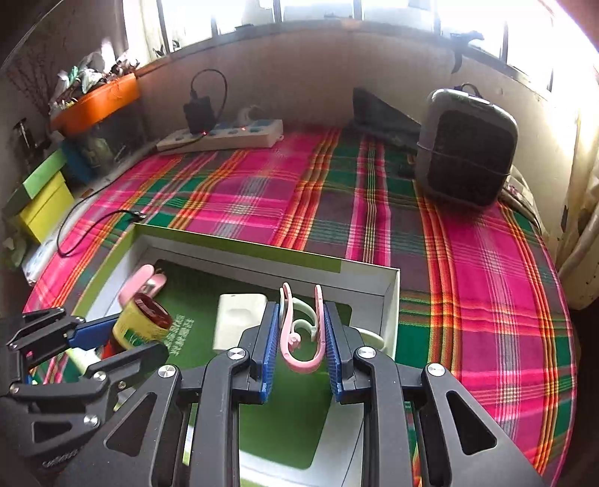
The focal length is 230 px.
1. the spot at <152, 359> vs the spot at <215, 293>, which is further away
spot at <215, 293>
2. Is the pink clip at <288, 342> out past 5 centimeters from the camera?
yes
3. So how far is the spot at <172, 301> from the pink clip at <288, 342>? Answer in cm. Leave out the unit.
11.8
